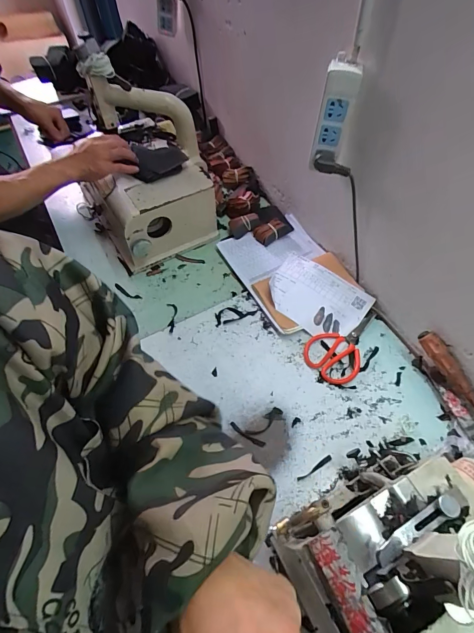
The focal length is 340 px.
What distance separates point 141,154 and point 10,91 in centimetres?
33.4

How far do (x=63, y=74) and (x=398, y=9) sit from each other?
1.052 m

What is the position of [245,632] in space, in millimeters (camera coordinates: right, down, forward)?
(5, 190, 206)

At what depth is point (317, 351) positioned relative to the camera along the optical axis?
2.222ft

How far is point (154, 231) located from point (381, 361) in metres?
0.550

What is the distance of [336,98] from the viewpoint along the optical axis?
52.0 centimetres

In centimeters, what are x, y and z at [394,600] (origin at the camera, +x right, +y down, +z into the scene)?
(16.9, 30.5, 36.7)

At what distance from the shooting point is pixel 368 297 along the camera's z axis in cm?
72.0

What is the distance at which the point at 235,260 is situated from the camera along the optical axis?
805mm

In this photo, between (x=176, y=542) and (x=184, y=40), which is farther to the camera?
(x=184, y=40)

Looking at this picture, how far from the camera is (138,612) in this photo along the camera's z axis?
0.287 m

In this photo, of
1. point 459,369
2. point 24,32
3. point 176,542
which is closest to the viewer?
point 176,542

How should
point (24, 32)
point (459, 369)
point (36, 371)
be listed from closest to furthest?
1. point (36, 371)
2. point (459, 369)
3. point (24, 32)

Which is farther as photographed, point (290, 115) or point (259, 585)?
point (290, 115)

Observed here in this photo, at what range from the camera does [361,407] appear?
61.9 cm

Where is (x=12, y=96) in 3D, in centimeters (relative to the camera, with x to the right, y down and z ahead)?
(-50.6, -49.7, 77.0)

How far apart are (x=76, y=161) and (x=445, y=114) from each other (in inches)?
24.90

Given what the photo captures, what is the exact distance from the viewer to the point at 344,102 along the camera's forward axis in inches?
20.70

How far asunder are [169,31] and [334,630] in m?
1.246

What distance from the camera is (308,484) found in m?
0.553

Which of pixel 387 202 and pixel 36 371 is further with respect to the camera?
pixel 387 202

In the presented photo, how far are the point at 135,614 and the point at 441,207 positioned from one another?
681 mm

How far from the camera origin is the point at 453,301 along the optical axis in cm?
63.3
